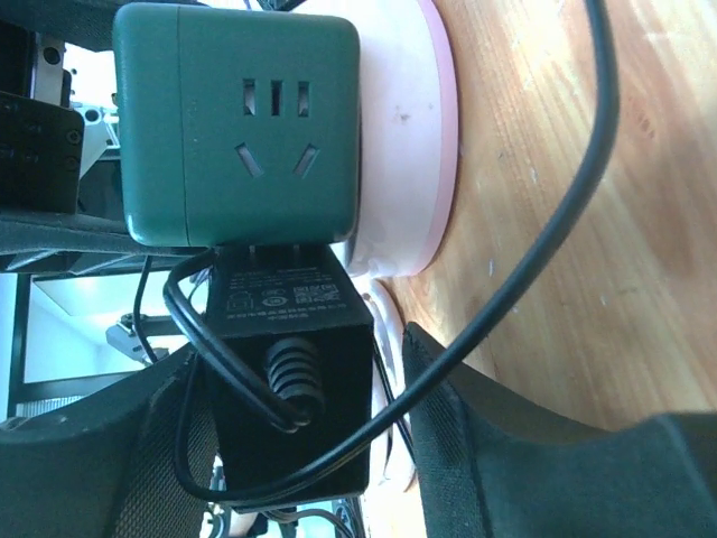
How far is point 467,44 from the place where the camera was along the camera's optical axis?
12.8 centimetres

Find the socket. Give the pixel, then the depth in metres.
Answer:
[236,123], 0.113 metres

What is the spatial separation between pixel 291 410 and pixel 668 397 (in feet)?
0.205

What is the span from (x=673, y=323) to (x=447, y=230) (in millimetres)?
81

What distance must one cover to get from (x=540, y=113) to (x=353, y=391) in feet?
0.225

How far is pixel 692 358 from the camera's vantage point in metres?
0.072

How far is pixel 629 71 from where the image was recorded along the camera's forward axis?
79 mm

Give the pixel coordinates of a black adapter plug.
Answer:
[290,381]

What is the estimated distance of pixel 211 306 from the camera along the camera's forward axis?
0.346 feet

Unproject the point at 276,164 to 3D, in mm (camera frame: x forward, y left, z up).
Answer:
(116, 20, 26)

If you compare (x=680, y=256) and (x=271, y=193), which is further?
(x=271, y=193)

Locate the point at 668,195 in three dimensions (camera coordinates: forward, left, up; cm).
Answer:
(7.4, -4.7, 1.1)

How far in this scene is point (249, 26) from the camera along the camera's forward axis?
11.0cm

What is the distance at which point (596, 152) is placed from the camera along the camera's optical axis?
0.083 m

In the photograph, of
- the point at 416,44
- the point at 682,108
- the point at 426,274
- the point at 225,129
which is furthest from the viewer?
the point at 426,274

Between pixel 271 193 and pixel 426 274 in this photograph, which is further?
pixel 426 274

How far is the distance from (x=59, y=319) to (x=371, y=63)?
14.160ft

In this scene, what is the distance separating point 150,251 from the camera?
0.133 m

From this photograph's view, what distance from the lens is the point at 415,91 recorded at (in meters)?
0.132
